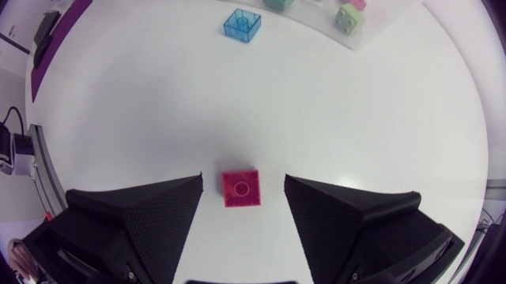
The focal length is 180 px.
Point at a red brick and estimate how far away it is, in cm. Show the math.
Pixel: (240, 189)
Endpoints: (223, 189), (258, 187)
Size in pixels = sqrt((258 - 223)^2 + (189 - 187)^2) = 35 px
Actual size ≈ 3.1 cm
Distance from the camera = focal length * actual size / size in pixels = 180 * 3.1 / 35 = 15.9 cm
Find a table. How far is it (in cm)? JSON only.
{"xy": [356, 118], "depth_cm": 17.3}
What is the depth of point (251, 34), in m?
0.180
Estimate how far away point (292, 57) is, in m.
0.186
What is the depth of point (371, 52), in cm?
18.3
